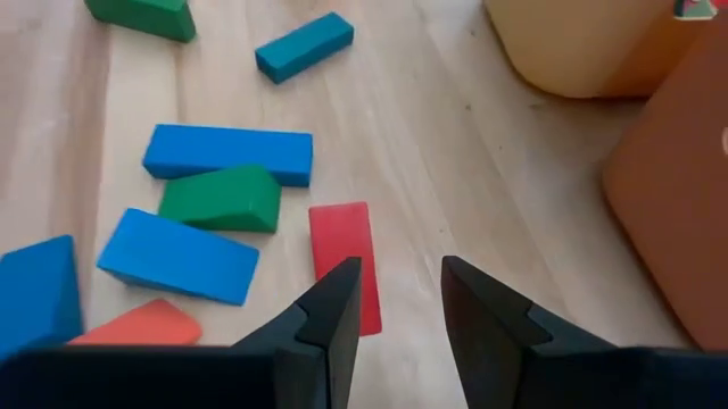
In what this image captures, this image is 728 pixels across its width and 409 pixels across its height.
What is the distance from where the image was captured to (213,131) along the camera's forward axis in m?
0.210

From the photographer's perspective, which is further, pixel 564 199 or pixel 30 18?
pixel 30 18

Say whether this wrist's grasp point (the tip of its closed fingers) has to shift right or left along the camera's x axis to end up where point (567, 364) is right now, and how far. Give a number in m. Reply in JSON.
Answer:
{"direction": "right", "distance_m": 0.016}

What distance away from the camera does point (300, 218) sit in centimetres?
20.5

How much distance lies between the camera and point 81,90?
233 mm

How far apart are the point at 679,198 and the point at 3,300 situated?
1.006 ft

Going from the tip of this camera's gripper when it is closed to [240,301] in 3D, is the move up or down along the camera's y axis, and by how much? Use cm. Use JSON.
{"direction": "down", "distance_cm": 2.8}

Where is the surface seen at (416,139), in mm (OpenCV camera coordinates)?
(33, -43, 240)

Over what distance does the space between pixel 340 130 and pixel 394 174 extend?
0.046 meters

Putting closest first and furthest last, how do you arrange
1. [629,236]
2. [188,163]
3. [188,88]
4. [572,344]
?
[572,344]
[188,163]
[629,236]
[188,88]

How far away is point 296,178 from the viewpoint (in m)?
0.206

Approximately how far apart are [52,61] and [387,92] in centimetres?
22.3

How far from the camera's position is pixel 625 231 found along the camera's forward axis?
8.70 inches

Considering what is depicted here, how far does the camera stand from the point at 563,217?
0.728ft

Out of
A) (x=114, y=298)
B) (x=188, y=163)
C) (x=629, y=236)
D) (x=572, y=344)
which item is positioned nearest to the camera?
(x=572, y=344)

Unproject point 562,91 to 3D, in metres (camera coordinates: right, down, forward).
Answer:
(0.139, -0.081, 0.261)

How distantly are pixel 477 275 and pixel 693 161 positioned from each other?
146 mm

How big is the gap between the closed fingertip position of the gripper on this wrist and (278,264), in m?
0.100

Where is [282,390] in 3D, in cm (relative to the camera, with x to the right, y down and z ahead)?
(-0.9, 2.0, 4.0)

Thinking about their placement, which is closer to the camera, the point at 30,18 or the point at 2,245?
the point at 2,245

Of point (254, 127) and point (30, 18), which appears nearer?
point (254, 127)

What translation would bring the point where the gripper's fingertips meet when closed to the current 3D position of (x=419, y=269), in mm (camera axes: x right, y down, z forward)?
(17, 16, 88)

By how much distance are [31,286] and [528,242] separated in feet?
0.806

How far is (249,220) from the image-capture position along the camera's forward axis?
0.617 feet

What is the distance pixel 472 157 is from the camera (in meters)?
0.238

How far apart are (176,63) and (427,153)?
0.598 feet

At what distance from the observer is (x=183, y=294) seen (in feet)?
0.585
